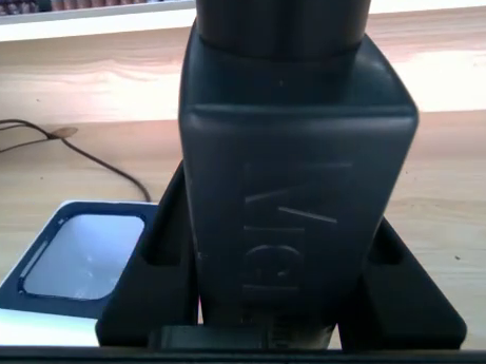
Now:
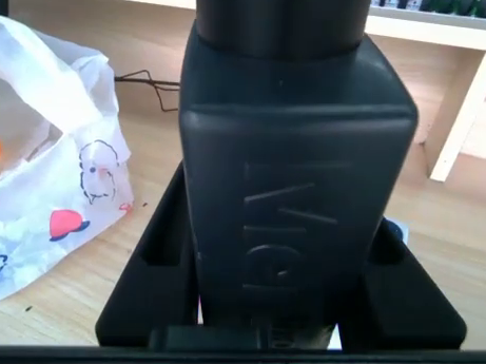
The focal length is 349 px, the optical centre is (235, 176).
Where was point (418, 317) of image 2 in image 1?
on the gripper
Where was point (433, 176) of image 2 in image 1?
hidden
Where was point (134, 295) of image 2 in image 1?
on the gripper
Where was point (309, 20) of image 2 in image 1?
on the gripper
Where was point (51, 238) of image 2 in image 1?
out of view
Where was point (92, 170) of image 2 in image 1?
out of view
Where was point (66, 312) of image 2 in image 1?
out of view
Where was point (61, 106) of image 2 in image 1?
out of view
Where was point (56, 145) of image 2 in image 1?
out of view
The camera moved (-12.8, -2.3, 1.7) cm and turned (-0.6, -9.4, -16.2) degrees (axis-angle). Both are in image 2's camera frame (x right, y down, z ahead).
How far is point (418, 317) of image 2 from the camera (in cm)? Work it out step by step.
Match in image 1: it moves with the camera, so can't triangulate
Estimated depth: about 6.8 cm
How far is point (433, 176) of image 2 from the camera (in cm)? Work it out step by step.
Match in image 1: hidden, so can't triangulate
Estimated depth: about 43.3 cm
